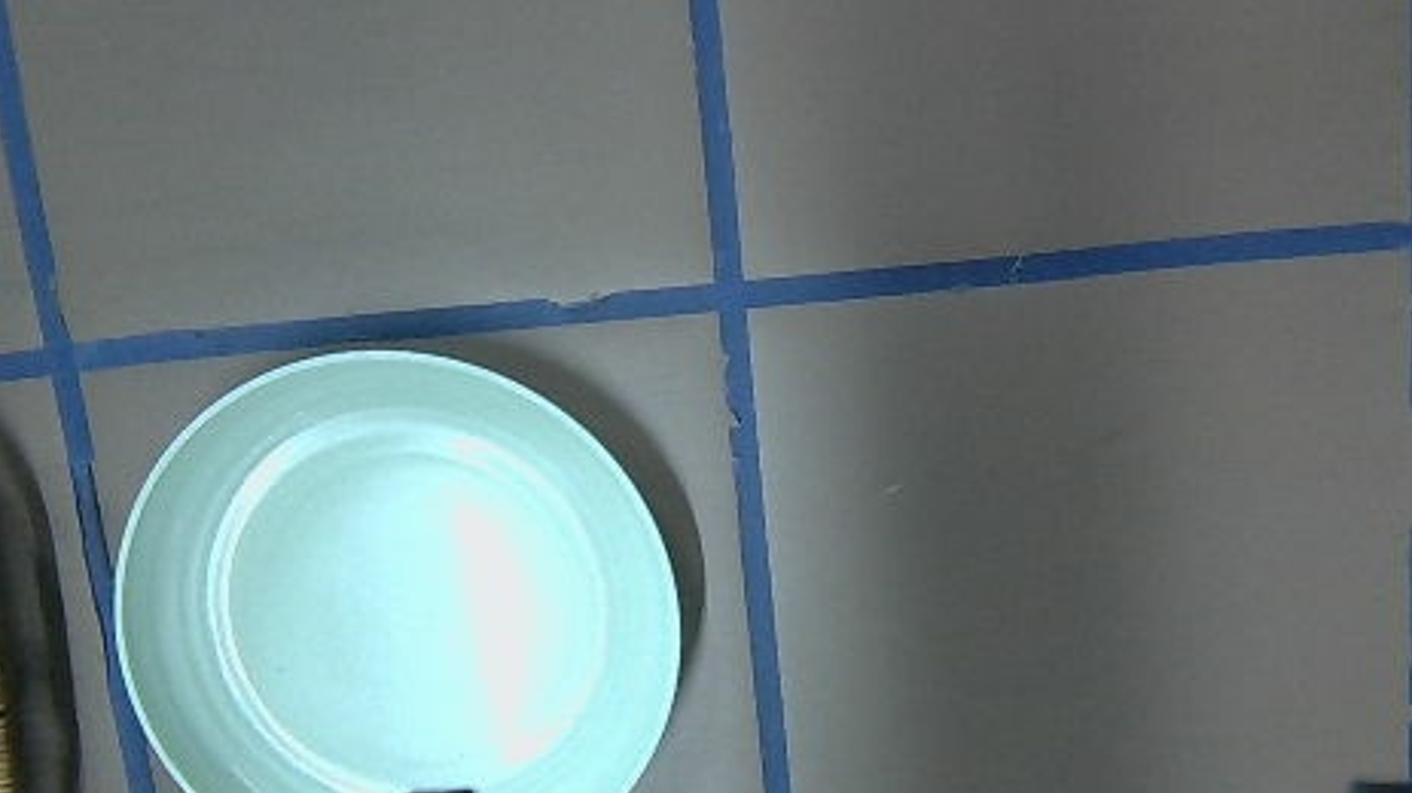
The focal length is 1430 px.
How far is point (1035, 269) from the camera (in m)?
0.491
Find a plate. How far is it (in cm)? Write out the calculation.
Pixel: (397, 577)
Endpoints: (117, 617), (678, 617)
Size in pixels = 678 - 117 = 561 px
Actual size ≈ 19.6 cm
Distance = focal length × actual size / size in pixels = 1430 × 19.6 / 561 = 50.0 cm
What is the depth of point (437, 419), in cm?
49.4
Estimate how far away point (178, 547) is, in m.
0.501
